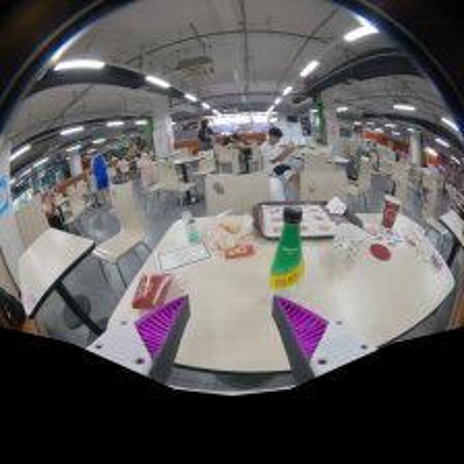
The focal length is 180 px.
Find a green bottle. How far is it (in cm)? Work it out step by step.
Location: (286, 270)
Edges: (277, 249), (302, 255)
Size in the image = sqrt((302 - 277)^2 + (255 - 249)^2) = 26 px
Actual size: about 4.5 cm
Distance from the camera = focal length * actual size / size in the image = 180 * 4.5 / 26 = 31.2 cm
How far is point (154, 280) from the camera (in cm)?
40.1
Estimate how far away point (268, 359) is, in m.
0.254
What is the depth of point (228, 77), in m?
4.133
